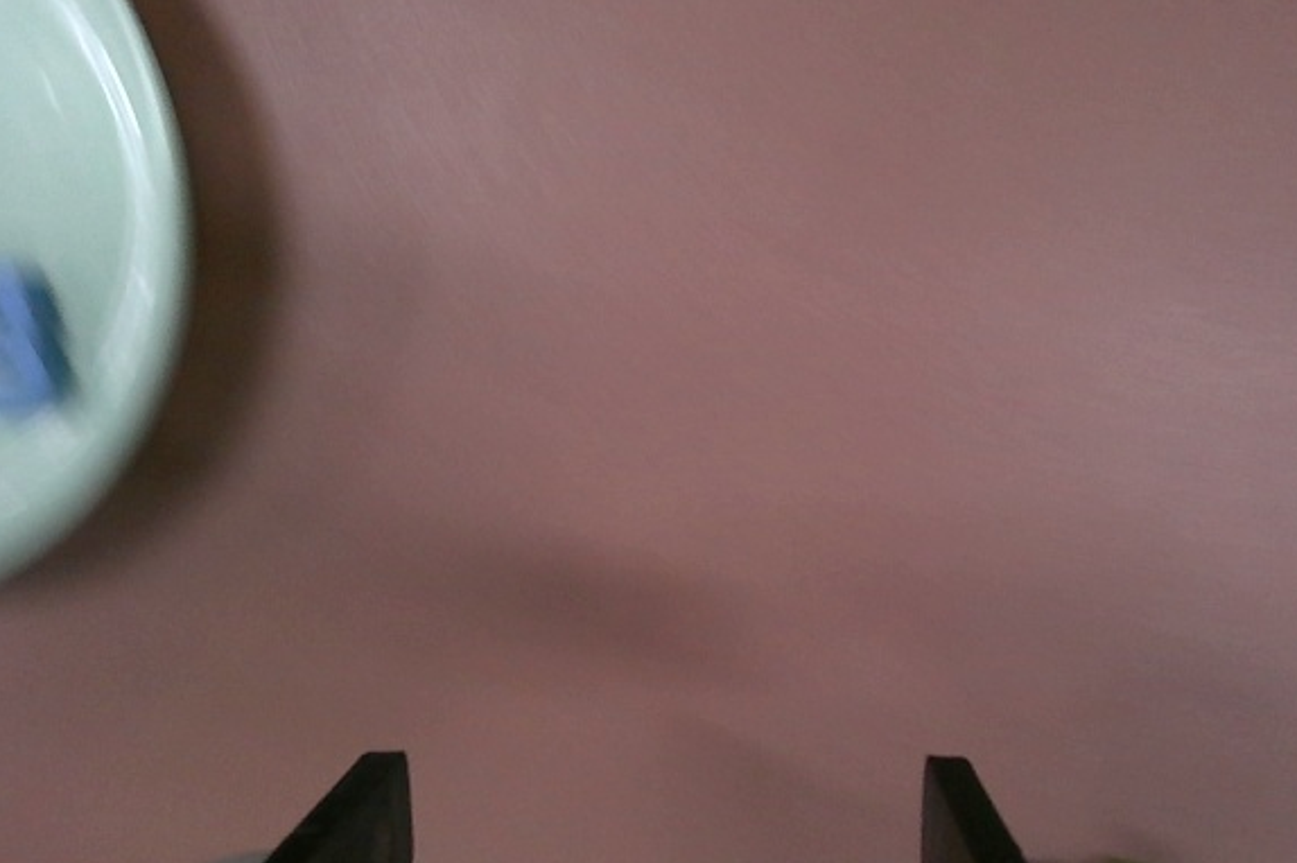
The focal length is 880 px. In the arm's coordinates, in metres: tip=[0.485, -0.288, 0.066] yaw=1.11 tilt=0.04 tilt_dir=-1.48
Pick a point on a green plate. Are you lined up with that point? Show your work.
Green plate: at (89, 177)
Where the gripper would land: (692, 675)
Gap right in the image ~ -0.149 m
Gap up in the image ~ 0.134 m
Image right, in the arm's axes = (cos(yaw), sin(yaw)) = (cos(1.11), sin(1.11)) = (0.445, 0.896)
Image up, in the arm's axes = (-sin(yaw), cos(yaw)) = (-0.896, 0.445)
Move = gap right * image right + gap up * image up = -0.149 * (0.445, 0.896) + 0.134 * (-0.896, 0.445) = (-0.186, -0.074) m
Goal = tip + move = (0.485, -0.288) + (-0.186, -0.074) = (0.299, -0.362) m
Length of the move = sqrt((-0.186)**2 + (-0.074)**2) = 0.200 m
Lined up (within 0.02 m)? 0.200 >= 0.02, so no
